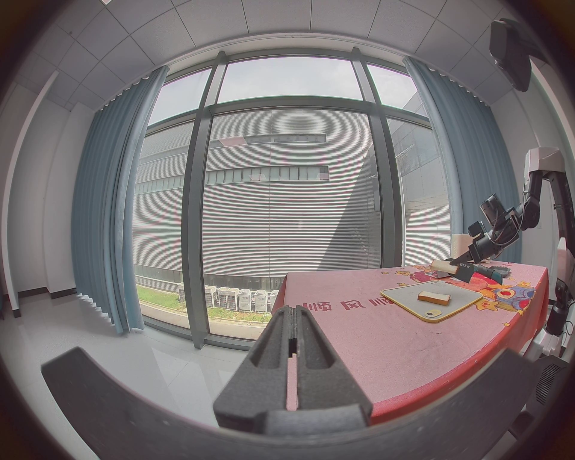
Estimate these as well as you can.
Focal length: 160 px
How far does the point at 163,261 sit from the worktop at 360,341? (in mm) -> Approx. 1486mm
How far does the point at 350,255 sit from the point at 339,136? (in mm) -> Approx. 941mm
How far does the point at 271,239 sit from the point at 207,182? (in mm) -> Approx. 689mm
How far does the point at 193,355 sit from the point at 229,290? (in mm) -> Approx. 569mm
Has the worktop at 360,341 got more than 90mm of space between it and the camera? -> Yep
